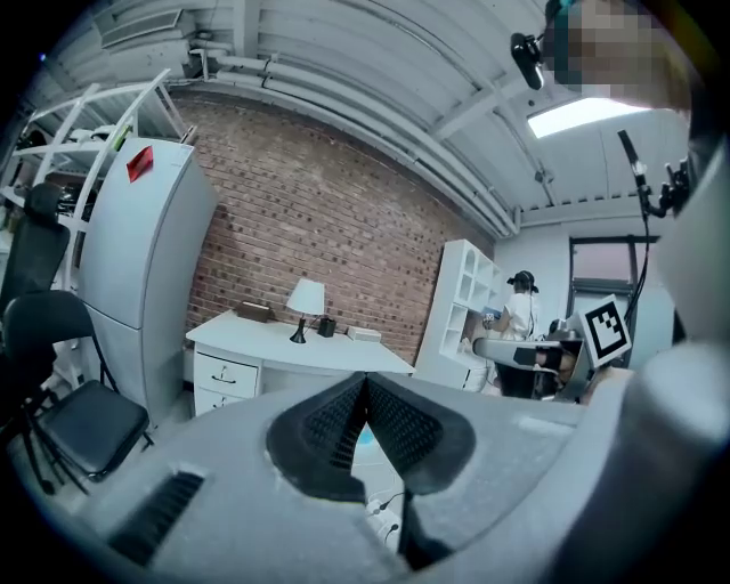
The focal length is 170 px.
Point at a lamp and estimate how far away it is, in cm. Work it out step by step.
Pixel: (308, 297)
Edges: (294, 310), (323, 310)
Apparent size = 323 − 294 = 29 px
Actual size ≈ 15.5 cm
Distance from the camera = focal length × actual size / apparent size = 170 × 15.5 / 29 = 90.9 cm
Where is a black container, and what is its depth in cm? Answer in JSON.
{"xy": [327, 325], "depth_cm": 118.8}
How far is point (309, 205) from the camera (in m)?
1.245
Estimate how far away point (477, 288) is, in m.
1.834
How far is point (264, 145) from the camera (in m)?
1.027
